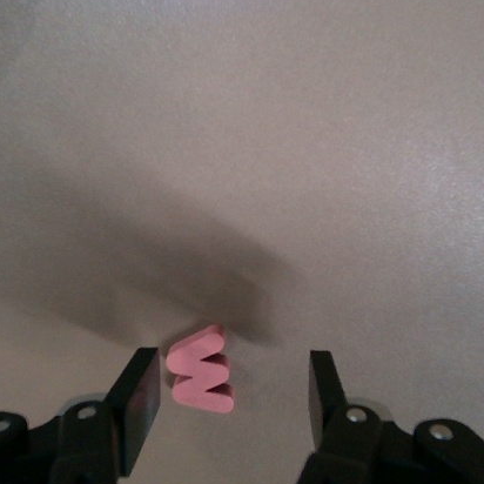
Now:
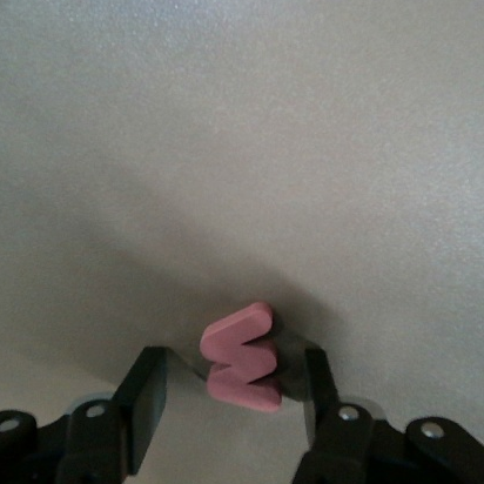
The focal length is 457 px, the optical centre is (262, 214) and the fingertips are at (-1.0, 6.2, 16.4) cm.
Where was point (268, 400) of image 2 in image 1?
[222, 403]
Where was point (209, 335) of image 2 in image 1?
[174, 351]
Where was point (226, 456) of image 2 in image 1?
[188, 449]
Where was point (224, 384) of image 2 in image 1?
[186, 392]
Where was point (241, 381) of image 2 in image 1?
[200, 389]
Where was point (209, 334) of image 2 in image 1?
[174, 350]
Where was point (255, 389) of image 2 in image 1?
[212, 395]
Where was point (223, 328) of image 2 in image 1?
[185, 346]
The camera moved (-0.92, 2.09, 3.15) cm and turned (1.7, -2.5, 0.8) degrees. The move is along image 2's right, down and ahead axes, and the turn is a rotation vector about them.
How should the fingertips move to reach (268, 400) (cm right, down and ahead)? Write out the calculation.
Same point in image 1: (222, 403)
Lens distortion: small
With the camera's turn undone = (222, 403) rotated by (-1.7, 2.5, -0.8) degrees = (244, 419)
Disparity in x = 244 - 268 = -24 px
Pixels from centre = 244 - 262 = -18 px
Depth = (focal length * move right - pixels from centre * move ahead) / disparity = (457 * (-0.92) - (-18) * 3.15) / (-24) = (-420.44 - (-56.7)) / (-24) = -363.74 / (-24) = 15.2 cm
Right of the camera = (x - centre x) * depth / focal length = (268 - 262) * 15.2 / 457 = 0.2 cm
Down from the camera = (y - centre y) * depth / focal length = (400 - 214) * 15.2 / 457 = 6.2 cm
From the fingertips = (right, down, depth) - fingertips = (0.2, 6.2, 15.2) - (-1.0, 6.2, 16.4) = (1.2, 0.0, -1.2) cm
Between the fingers? yes
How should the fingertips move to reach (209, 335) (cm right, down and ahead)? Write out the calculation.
Same point in image 1: (174, 351)
Lens distortion: small
With the camera's turn undone = (174, 351) rotated by (-1.7, 2.5, -0.8) degrees = (196, 366)
Disparity in y = 366 - 335 = 31 px
Pixels from centre = 366 - 214 = 152 px
Depth = (focal length * move down - pixels from centre * move ahead) / disparity = (457 * 2.09 - 152 * 3.15) / 31 = (955.13 - 478.8) / 31 = 476.33 / 31 = 15.4 cm
Right of the camera = (x - centre x) * depth / focal length = (209 - 262) * 15.4 / 457 = -1.8 cm
Down from the camera = (y - centre y) * depth / focal length = (335 - 214) * 15.4 / 457 = 4.1 cm
From the fingertips = (right, down, depth) - fingertips = (-1.8, 4.1, 15.4) - (-1.0, 6.2, 16.4) = (-0.8, -2.1, -1.0) cm
Between the fingers? no
